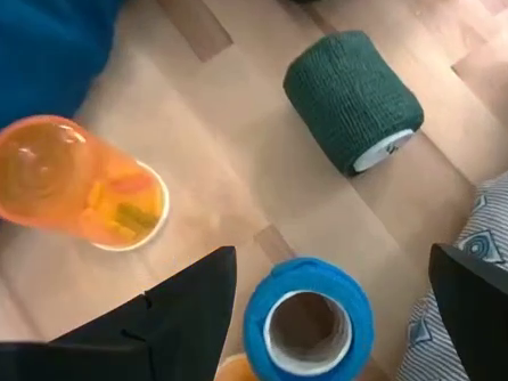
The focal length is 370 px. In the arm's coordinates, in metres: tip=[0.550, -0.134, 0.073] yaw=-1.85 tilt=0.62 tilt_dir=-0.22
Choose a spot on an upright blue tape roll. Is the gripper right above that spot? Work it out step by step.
Upright blue tape roll: pixel (308, 329)
Where the gripper would land: (338, 278)
Error right in the picture ≈ -0.015 m
Error up in the picture ≈ -0.022 m
Picture right, in the arm's axes = (cos(yaw), sin(yaw)) = (cos(-1.85), sin(-1.85)) = (-0.276, -0.961)
Picture up, in the arm's axes = (-sin(yaw), cos(yaw)) = (0.961, -0.276)
Move = error right * picture right + error up * picture up = -0.015 * (-0.276, -0.961) + (-0.022) * (0.961, -0.276) = (-0.017, 0.020) m
Goal = tip + move = (0.550, -0.134) + (-0.017, 0.020) = (0.533, -0.114) m
Length of the move = sqrt((-0.017)^2 + 0.020^2) = 0.026 m
Lined up (within 0.02 m)? 0.026 >= 0.02, so no
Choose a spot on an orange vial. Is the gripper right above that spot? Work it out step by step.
Orange vial: pixel (72, 184)
Where the gripper would land: (338, 278)
Error right in the picture ≈ -0.099 m
Error up in the picture ≈ 0.031 m
Picture right, in the arm's axes = (cos(yaw), sin(yaw)) = (cos(-1.85), sin(-1.85)) = (-0.276, -0.961)
Picture up, in the arm's axes = (-sin(yaw), cos(yaw)) = (0.961, -0.276)
Move = error right * picture right + error up * picture up = -0.099 * (-0.276, -0.961) + 0.031 * (0.961, -0.276) = (0.057, 0.087) m
Goal = tip + move = (0.550, -0.134) + (0.057, 0.087) = (0.607, -0.047) m
Length of the move = sqrt(0.057^2 + 0.087^2) = 0.104 m
Lined up (within 0.02 m)? 0.104 >= 0.02, so no
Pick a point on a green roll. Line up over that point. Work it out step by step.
Green roll: pixel (352, 100)
Where the gripper would land: (338, 278)
Error right in the picture ≈ 0.006 m
Error up in the picture ≈ 0.073 m
Picture right, in the arm's axes = (cos(yaw), sin(yaw)) = (cos(-1.85), sin(-1.85)) = (-0.276, -0.961)
Picture up, in the arm's axes = (-sin(yaw), cos(yaw)) = (0.961, -0.276)
Move = error right * picture right + error up * picture up = 0.006 * (-0.276, -0.961) + 0.073 * (0.961, -0.276) = (0.068, -0.026) m
Goal = tip + move = (0.550, -0.134) + (0.068, -0.026) = (0.618, -0.160) m
Length of the move = sqrt(0.068^2 + (-0.026)^2) = 0.073 m
Already lined up (within 0.02 m)? 0.073 >= 0.02, so no
